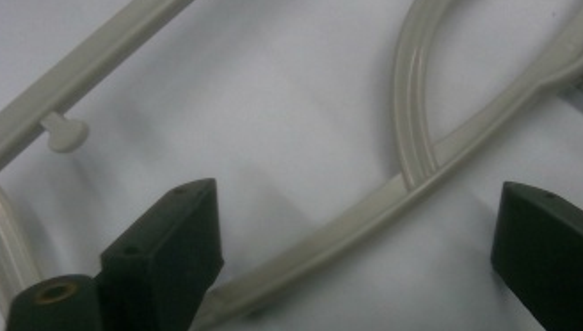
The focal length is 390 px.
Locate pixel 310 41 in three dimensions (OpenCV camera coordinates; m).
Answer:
(0.006, -0.039, 0.124)

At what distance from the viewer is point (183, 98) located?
125 mm

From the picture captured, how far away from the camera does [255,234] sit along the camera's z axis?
0.353ft

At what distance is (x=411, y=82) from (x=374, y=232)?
44 mm

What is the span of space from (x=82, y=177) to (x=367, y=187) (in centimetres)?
8.6

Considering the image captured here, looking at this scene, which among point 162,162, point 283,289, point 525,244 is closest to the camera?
point 525,244

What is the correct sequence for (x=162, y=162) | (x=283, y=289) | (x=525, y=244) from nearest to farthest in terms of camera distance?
(x=525, y=244) → (x=283, y=289) → (x=162, y=162)

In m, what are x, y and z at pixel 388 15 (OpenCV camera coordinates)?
(0.031, -0.048, 0.122)

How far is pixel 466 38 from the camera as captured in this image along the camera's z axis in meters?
0.116

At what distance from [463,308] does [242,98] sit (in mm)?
86

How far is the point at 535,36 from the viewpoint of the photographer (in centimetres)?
11.2

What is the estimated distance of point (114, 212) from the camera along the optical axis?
4.59 inches

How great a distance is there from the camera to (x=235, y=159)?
0.116 m

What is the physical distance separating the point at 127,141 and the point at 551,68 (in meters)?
0.125

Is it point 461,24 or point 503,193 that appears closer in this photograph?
point 503,193

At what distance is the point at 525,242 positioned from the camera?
0.074m

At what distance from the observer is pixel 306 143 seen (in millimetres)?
114

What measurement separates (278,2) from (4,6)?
10.0 centimetres

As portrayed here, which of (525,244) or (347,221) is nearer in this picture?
(525,244)

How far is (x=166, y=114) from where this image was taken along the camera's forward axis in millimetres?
124

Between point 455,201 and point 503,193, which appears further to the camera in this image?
point 455,201

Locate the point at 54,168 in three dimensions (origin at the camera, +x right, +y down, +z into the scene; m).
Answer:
(-0.073, 0.001, 0.124)
